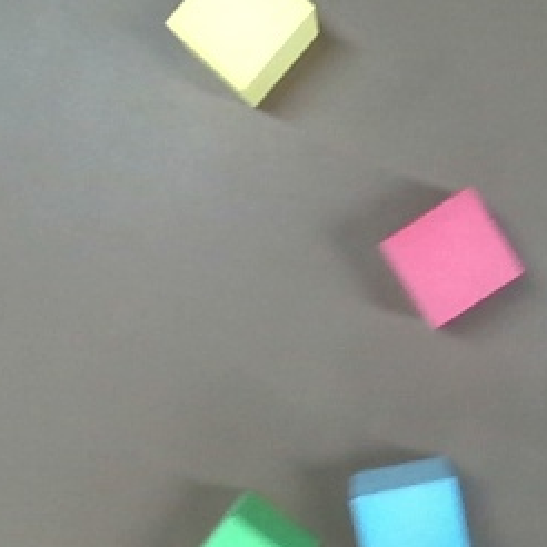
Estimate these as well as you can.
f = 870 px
1. Imagine wiping the image blank with a sideways stroke beginning at the left border. Does the pink block seen at (454, 256) vanish ahead of the centre point?
No.
2. Cropping away the lower part of the picture bit by bit, which of the pink block seen at (454, 256) or the light blue cube seen at (410, 512) is the last to remain?
The pink block.
3. Does moving the light blue cube seen at (410, 512) to the image centre require decreasing its x-coordinate?
Yes.
